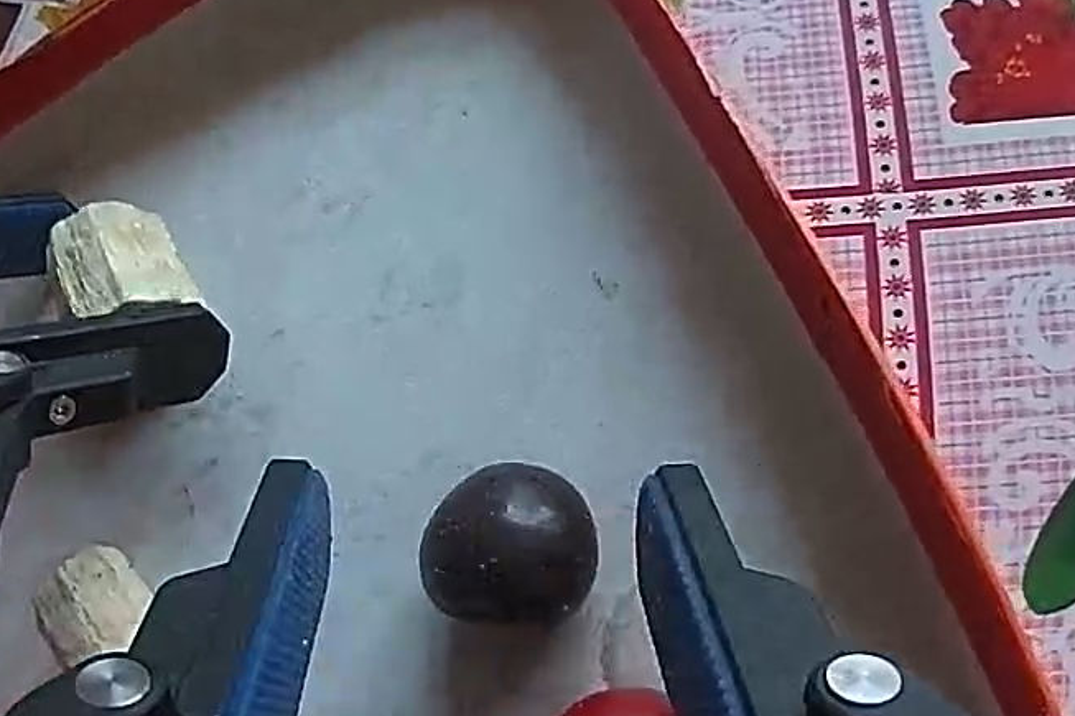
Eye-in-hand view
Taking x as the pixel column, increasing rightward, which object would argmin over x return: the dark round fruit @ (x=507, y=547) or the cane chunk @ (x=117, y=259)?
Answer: The cane chunk.
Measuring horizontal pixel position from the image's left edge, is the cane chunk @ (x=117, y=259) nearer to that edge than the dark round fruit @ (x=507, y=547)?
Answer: Yes.
